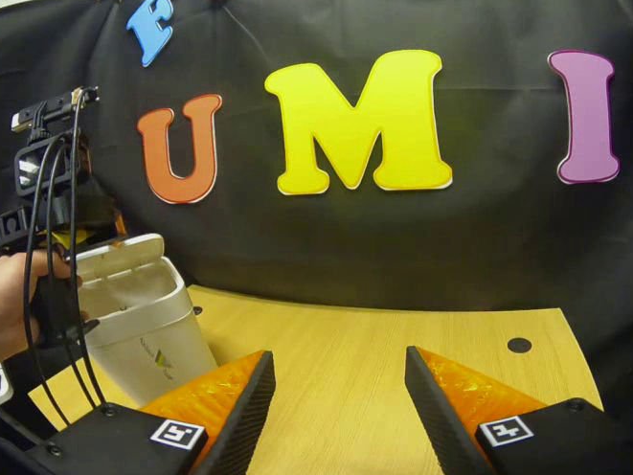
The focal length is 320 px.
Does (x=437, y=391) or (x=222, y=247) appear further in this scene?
(x=222, y=247)

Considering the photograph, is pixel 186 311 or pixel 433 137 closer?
pixel 186 311

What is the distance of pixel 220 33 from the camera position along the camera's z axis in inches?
22.65

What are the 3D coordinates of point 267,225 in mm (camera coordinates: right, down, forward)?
(-112, -30, 692)

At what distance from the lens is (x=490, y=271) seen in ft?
1.869

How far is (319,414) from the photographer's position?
44.5cm

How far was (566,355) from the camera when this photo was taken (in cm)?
42.6

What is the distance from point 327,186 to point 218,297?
519 millimetres

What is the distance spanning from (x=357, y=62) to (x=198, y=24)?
48.8cm

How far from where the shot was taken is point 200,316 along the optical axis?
30.33 inches

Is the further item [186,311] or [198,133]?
[198,133]

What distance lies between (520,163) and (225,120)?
2.064 feet

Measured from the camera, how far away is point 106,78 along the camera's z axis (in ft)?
2.440

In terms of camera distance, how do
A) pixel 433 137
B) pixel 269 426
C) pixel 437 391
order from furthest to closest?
pixel 433 137 > pixel 269 426 > pixel 437 391

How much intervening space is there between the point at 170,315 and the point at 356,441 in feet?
1.149

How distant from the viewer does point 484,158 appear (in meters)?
0.469

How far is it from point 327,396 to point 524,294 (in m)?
0.495

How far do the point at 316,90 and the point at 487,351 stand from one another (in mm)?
695

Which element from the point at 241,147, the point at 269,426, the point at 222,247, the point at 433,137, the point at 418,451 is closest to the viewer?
the point at 418,451

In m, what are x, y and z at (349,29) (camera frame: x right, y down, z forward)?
(0.056, -0.476, 0.482)

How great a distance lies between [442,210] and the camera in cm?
53.5

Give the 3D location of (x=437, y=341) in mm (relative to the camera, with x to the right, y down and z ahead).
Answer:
(253, 256, 586)

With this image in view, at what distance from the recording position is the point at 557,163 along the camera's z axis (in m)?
0.415
